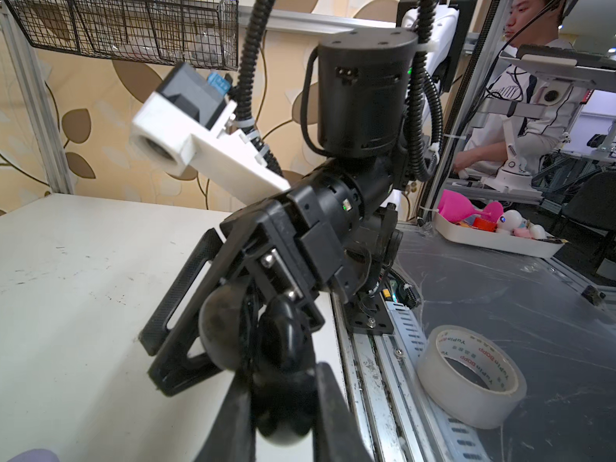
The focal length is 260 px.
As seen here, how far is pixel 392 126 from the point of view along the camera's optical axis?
16.9 centimetres

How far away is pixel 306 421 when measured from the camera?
0.241 ft

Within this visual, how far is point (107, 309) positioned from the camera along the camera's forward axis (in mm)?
344

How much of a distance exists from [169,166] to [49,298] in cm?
38.5

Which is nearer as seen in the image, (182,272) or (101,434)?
(182,272)

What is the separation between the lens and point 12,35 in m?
0.506

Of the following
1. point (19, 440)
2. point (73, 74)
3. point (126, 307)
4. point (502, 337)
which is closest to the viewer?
point (19, 440)

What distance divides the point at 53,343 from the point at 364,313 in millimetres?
415

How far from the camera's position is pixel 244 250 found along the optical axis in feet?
0.386

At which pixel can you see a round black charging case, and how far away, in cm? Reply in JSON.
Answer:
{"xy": [283, 399], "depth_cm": 7.1}

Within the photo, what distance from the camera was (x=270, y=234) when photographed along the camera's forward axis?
0.389 feet

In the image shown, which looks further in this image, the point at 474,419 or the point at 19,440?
the point at 474,419

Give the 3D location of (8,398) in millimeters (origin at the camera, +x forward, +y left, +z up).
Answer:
(234, 304, -159)

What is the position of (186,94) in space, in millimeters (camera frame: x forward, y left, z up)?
(128, 64, 66)

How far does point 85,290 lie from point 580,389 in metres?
0.696

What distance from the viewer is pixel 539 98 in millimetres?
667

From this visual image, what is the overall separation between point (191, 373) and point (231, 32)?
23.78 inches

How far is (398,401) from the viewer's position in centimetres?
30.5

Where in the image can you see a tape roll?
(471, 375)
